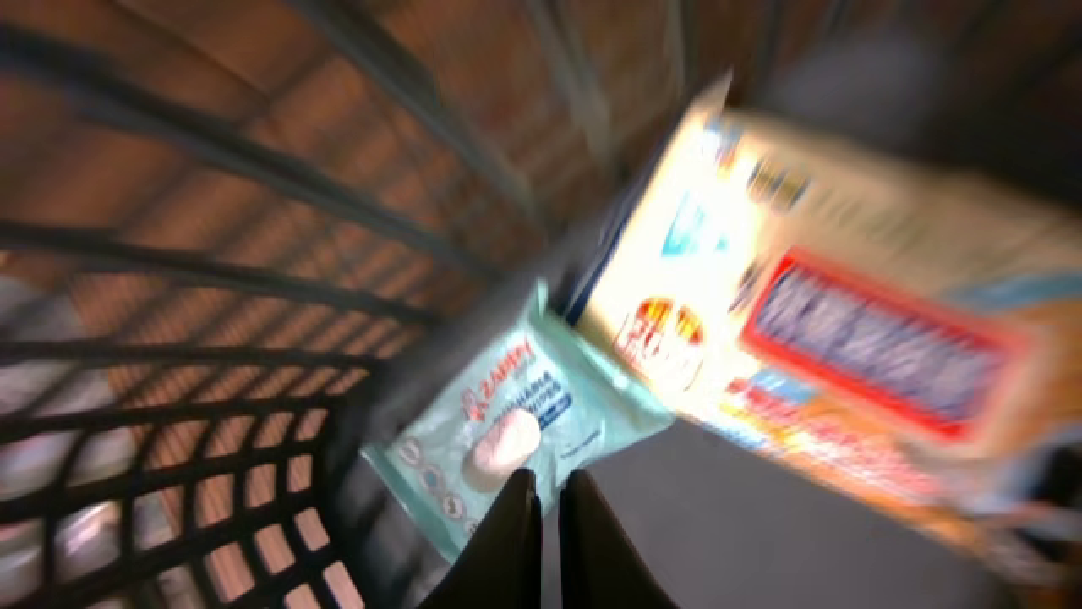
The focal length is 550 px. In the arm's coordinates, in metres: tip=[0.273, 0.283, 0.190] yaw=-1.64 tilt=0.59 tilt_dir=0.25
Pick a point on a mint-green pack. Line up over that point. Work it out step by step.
Mint-green pack: pixel (543, 406)
Where the gripper would land: (609, 419)
Gap right in the picture ≈ -0.027 m
Gap up in the picture ≈ 0.004 m
Picture right, in the arm's axes = (cos(yaw), sin(yaw)) = (cos(-1.64), sin(-1.64)) = (-0.069, -0.998)
Picture up, in the arm's axes = (-sin(yaw), cos(yaw)) = (0.998, -0.069)
Move = gap right * picture right + gap up * picture up = -0.027 * (-0.069, -0.998) + 0.004 * (0.998, -0.069) = (0.006, 0.027) m
New position = tip + move = (0.273, 0.283) + (0.006, 0.027) = (0.279, 0.310) m
Length of the move = sqrt(0.006^2 + 0.027^2) = 0.028 m
Lined up already (within 0.02 m)? 0.028 >= 0.02, so no
